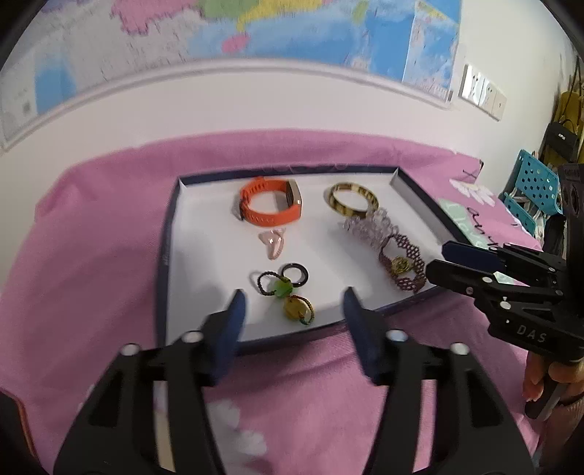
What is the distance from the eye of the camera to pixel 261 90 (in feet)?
0.868

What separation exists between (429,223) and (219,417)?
29.6 centimetres

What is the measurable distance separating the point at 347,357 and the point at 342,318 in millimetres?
32

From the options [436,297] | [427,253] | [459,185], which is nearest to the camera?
[436,297]

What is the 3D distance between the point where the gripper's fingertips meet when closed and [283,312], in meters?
0.035

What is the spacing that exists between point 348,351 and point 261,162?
10.61 inches

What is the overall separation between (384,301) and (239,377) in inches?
4.98

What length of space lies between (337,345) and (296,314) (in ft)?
0.121

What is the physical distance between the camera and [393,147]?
36.0 centimetres

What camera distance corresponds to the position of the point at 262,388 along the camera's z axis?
117 millimetres

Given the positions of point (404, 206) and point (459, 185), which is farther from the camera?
point (459, 185)

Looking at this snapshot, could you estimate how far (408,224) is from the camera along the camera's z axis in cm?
24.9

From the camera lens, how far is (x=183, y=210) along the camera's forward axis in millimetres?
219

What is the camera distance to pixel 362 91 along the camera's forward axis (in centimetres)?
29.6

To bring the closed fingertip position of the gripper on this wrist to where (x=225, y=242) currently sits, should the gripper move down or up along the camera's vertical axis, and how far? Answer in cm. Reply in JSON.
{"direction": "up", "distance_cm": 2.9}

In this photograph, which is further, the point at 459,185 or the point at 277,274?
the point at 459,185

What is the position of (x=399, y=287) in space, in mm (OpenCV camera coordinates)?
(95, 46, 182)

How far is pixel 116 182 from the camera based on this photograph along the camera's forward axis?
0.828ft

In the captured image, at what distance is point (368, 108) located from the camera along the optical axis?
1.049 feet

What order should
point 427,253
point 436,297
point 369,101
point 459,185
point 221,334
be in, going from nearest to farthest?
1. point 221,334
2. point 436,297
3. point 427,253
4. point 369,101
5. point 459,185

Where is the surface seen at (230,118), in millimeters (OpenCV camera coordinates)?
(-90, -168, 282)

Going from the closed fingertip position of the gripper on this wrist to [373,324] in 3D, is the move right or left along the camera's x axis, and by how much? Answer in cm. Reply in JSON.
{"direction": "right", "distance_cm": 3.3}

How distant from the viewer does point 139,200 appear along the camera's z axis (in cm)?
23.0

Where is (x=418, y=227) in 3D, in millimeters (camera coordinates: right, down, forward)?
(155, -10, 247)

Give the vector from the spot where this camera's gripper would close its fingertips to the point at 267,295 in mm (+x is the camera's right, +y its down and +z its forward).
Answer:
(-19, 9, 32)

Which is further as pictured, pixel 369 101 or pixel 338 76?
pixel 369 101

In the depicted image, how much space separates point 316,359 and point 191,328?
0.089 meters
